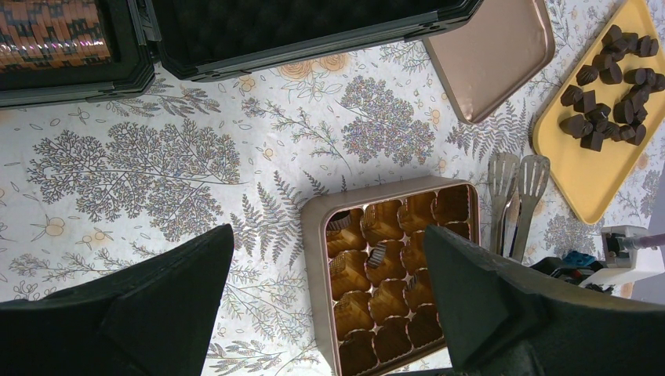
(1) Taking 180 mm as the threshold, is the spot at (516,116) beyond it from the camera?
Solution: Yep.
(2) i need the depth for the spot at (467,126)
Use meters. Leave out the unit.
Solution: 0.418
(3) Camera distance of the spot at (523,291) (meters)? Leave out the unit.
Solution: 0.075
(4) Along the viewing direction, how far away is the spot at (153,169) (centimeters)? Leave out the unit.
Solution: 28.4
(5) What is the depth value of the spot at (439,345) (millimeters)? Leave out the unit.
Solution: 375
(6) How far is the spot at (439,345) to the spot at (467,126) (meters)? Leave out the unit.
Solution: 0.261
